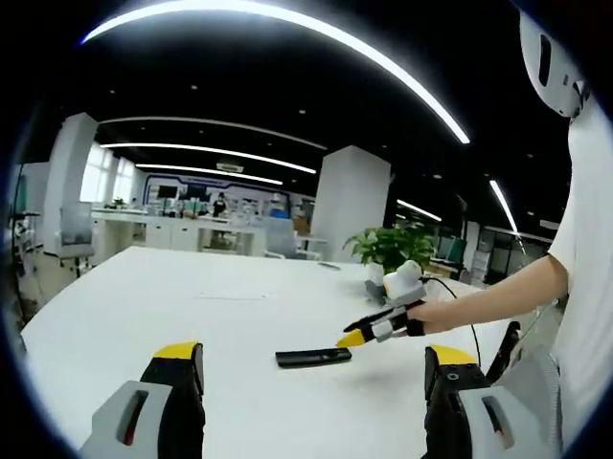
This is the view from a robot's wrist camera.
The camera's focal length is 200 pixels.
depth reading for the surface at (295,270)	40 inches
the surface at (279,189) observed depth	172 inches
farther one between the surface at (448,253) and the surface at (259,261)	The surface at (448,253)
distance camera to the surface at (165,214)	130 inches
